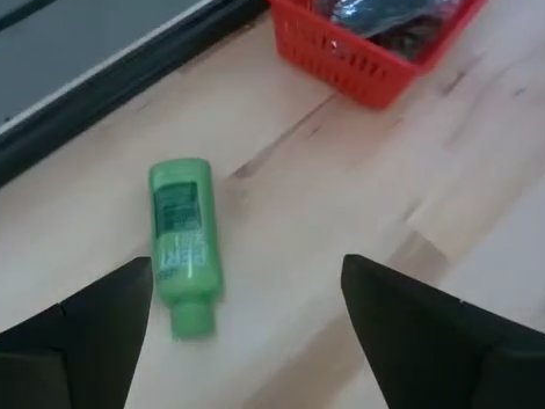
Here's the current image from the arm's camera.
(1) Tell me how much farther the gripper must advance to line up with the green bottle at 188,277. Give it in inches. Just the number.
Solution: 2.8
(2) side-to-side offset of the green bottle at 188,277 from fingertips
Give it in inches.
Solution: left: 1.0
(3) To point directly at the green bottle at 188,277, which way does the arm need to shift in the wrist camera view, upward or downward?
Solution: down
